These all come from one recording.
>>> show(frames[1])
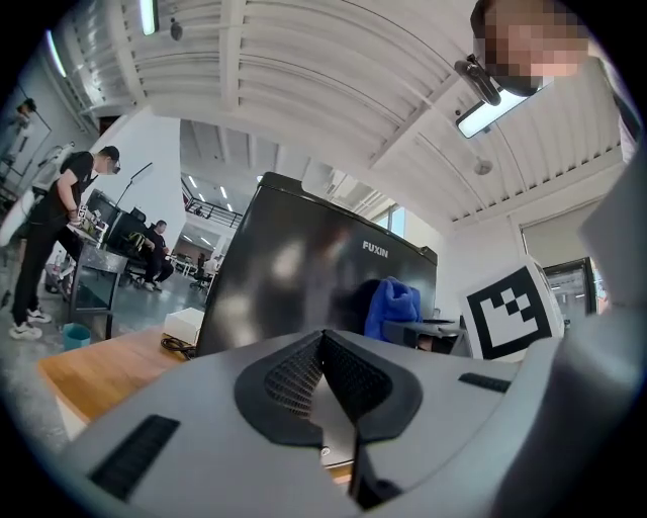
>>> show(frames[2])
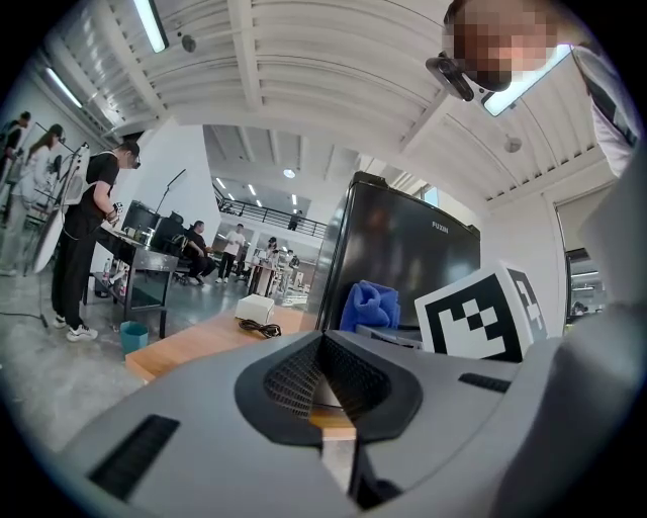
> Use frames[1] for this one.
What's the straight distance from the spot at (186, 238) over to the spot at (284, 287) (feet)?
25 feet.
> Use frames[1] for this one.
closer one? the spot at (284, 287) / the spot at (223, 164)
The spot at (284, 287).
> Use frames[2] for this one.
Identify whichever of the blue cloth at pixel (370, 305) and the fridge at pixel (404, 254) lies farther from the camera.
The fridge.
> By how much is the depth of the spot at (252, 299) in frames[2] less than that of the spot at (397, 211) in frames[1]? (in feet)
13 feet.
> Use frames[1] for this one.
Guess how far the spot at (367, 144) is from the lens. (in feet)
5 feet.
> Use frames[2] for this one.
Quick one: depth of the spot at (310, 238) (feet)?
19 feet.
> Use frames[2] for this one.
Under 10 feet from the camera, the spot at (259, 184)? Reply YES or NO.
NO.
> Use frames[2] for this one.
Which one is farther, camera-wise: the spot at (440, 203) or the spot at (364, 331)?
The spot at (440, 203).
